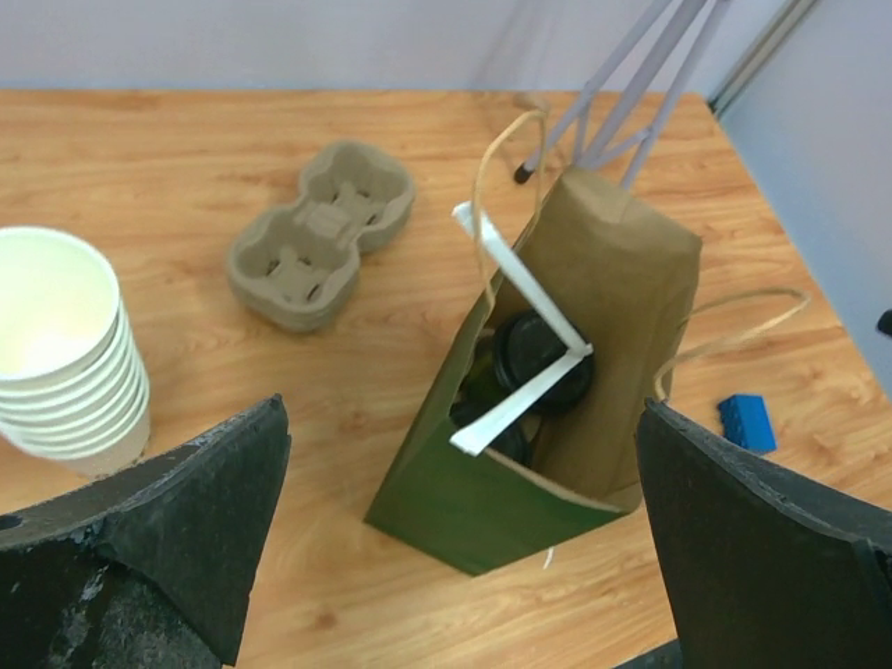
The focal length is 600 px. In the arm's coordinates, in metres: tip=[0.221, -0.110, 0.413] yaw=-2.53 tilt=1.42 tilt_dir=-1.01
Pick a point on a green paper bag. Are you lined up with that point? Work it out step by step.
Green paper bag: at (484, 512)
Going straight down, the gripper lands at: (326, 600)
Error right in the picture: about 0.080 m
Error up in the picture: about 0.036 m
Picture right, in the arm's axes = (cos(yaw), sin(yaw)) = (cos(-2.53), sin(-2.53)) = (-0.819, -0.574)
Picture up, in the arm's axes = (-sin(yaw), cos(yaw)) = (0.574, -0.819)
Move = error right * picture right + error up * picture up = 0.080 * (-0.819, -0.574) + 0.036 * (0.574, -0.819) = (-0.045, -0.075) m
New position = tip + move = (0.221, -0.110) + (-0.045, -0.075) = (0.176, -0.185) m
Length of the move = sqrt((-0.045)^2 + (-0.075)^2) = 0.087 m
Lined up (within 0.02 m)? 0.087 >= 0.02, so no
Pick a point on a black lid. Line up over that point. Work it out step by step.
Black lid: at (528, 347)
Going straight down, the gripper lands at: (326, 600)
Error right in the picture: about 0.126 m
Error up in the picture: about 0.175 m
Picture right, in the arm's axes = (cos(yaw), sin(yaw)) = (cos(-2.53), sin(-2.53)) = (-0.819, -0.574)
Picture up, in the arm's axes = (-sin(yaw), cos(yaw)) = (0.574, -0.819)
Move = error right * picture right + error up * picture up = 0.126 * (-0.819, -0.574) + 0.175 * (0.574, -0.819) = (-0.003, -0.216) m
New position = tip + move = (0.221, -0.110) + (-0.003, -0.216) = (0.218, -0.326) m
Length of the move = sqrt((-0.003)^2 + (-0.216)^2) = 0.216 m
Lined up to begin with (within 0.02 m)? 0.216 >= 0.02, so no
